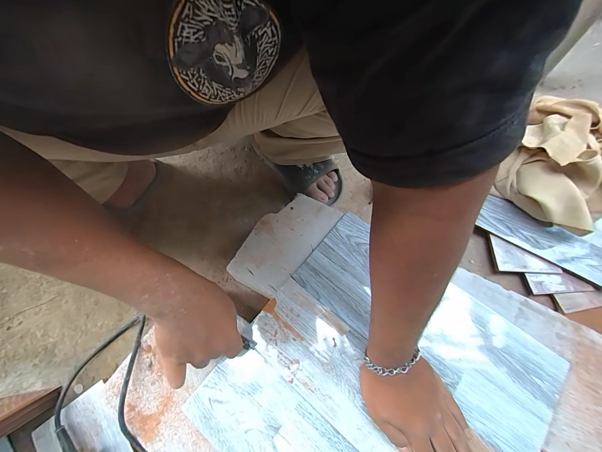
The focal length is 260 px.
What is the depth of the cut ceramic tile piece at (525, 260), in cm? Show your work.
Opposite edges: (488, 236), (563, 272)
Actual span ≈ 16.1 cm
Apparent span = sqrt((563 - 488)^2 + (272 - 236)^2) = 83 px
Distance from the camera = focal length * actual span / apparent span = 260 * 16.1 / 83 = 50.4 cm
